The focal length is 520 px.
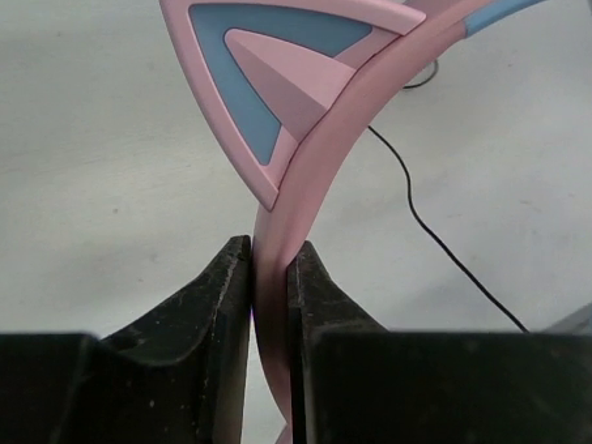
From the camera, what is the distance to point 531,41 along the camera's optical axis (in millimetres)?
614

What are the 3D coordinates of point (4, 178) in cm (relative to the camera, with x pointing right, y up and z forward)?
(-20.2, 3.0, 35.0)

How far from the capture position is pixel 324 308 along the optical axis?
9.4cm

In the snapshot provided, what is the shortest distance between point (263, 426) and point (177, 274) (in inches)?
5.62

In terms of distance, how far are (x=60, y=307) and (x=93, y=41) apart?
20.0 cm

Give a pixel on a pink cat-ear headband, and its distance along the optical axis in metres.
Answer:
[314, 123], 0.114 metres

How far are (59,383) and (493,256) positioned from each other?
0.568 m

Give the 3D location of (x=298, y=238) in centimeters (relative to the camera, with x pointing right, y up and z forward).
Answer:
(0.1, -0.4, 12.6)

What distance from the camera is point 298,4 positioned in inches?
4.10

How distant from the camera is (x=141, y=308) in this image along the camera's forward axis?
38.7 cm

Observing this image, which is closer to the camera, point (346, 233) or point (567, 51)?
point (346, 233)

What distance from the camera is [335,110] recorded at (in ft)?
0.366

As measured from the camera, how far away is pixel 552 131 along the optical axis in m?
0.617

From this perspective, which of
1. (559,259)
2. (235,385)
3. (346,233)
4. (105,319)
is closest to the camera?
(235,385)

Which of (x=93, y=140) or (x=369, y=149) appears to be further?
(x=369, y=149)

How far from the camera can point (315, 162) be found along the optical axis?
0.382 feet

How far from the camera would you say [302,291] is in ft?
0.339

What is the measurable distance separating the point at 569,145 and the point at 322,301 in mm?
636
